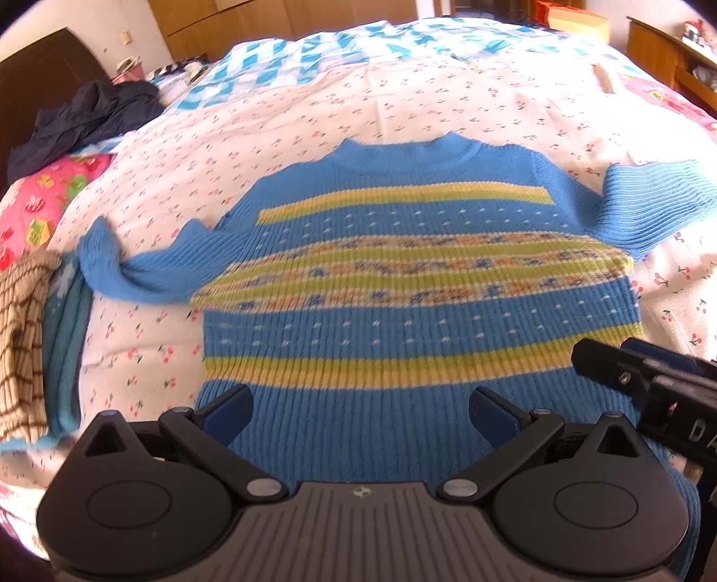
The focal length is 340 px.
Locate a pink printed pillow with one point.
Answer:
(36, 202)

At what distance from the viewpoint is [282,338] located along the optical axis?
0.759 feet

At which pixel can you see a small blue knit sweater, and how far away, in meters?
[417, 287], 0.235 meters

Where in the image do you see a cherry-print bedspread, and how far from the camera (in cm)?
(278, 117), 42.5 cm

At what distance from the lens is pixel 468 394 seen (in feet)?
0.613

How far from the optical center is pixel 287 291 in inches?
9.73

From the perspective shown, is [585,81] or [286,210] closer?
[286,210]

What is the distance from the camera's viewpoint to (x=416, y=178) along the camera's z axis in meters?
0.295

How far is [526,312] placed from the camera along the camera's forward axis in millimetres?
213

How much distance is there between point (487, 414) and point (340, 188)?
25.2 cm

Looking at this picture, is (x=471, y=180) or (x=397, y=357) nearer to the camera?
(x=397, y=357)

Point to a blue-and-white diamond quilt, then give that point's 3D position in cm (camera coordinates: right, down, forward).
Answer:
(314,54), at (-12.0, -66.5, 66.9)

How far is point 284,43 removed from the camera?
770 mm

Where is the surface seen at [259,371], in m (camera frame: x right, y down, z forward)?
(-0.069, 0.041, 0.218)

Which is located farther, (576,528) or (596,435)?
(596,435)

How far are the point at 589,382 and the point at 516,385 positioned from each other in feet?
0.167

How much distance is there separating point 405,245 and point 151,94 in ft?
3.254

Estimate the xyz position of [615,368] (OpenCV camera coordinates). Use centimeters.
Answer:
(11.3, 2.5, 11.5)

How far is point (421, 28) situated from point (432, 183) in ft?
2.769

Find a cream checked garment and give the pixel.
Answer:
[23,340]

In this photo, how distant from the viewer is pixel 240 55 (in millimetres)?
829

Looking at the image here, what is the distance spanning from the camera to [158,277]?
28.0 centimetres
